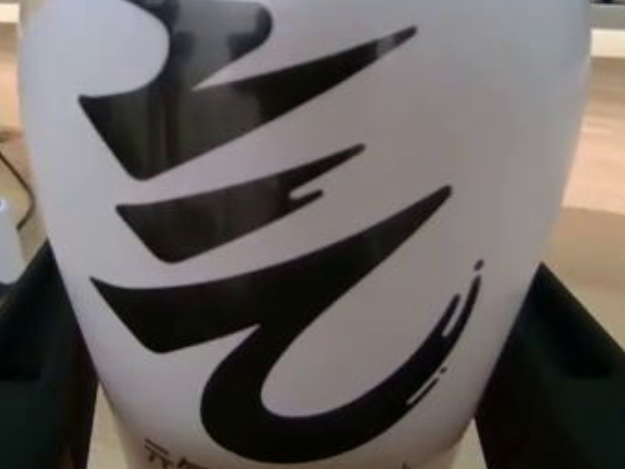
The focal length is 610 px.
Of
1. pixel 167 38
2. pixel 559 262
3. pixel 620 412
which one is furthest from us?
pixel 559 262

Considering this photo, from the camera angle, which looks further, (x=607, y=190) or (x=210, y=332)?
(x=607, y=190)

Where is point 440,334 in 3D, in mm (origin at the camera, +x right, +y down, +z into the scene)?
(15, 12, 78)

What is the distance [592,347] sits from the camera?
0.302 feet

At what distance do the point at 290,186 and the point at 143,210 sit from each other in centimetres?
1.7

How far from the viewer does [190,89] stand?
0.196ft

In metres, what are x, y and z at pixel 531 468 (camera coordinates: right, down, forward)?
(0.029, 0.032, 0.088)

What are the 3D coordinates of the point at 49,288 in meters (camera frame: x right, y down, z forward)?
(-0.043, 0.009, 0.094)

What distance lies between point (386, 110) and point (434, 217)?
0.01 metres

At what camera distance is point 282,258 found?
67mm

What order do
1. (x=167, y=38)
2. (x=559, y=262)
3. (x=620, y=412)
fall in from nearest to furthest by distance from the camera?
(x=167, y=38) < (x=620, y=412) < (x=559, y=262)

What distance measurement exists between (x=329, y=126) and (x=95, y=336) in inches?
1.78

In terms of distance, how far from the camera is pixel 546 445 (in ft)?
0.27

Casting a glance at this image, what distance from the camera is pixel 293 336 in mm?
71

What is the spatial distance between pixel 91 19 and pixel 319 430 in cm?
5.6

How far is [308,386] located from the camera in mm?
75

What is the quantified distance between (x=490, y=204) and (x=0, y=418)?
0.06 meters

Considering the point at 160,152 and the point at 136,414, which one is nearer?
the point at 160,152

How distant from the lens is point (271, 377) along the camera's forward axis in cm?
7.4

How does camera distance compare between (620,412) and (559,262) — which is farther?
(559,262)

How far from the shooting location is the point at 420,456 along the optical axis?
8.8 centimetres

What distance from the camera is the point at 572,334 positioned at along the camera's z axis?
0.311 ft

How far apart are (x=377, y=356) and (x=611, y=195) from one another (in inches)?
19.30
